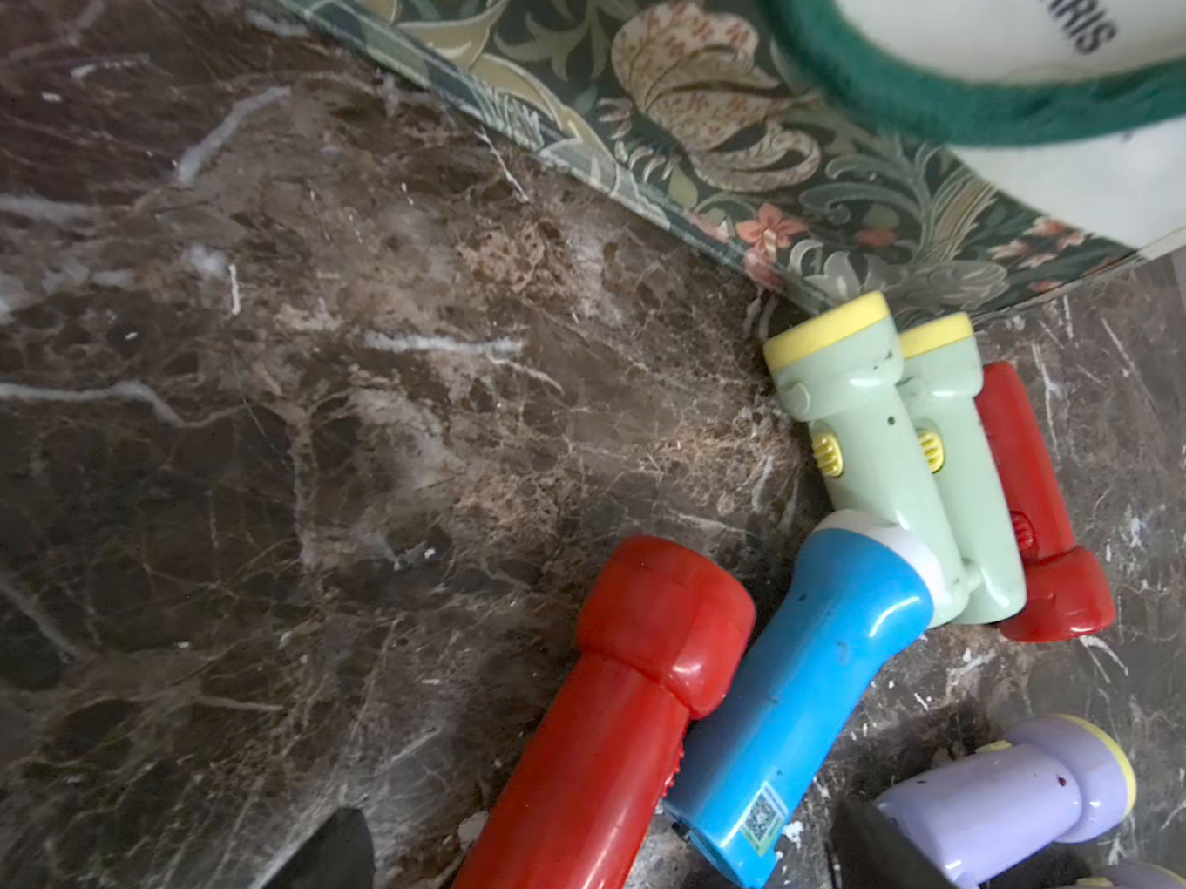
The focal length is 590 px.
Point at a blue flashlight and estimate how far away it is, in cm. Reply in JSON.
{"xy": [855, 611], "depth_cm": 18.9}
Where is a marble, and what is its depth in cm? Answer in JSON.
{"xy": [245, 390], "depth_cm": 14.7}
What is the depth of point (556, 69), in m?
0.191
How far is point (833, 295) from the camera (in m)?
0.263
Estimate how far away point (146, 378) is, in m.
0.138
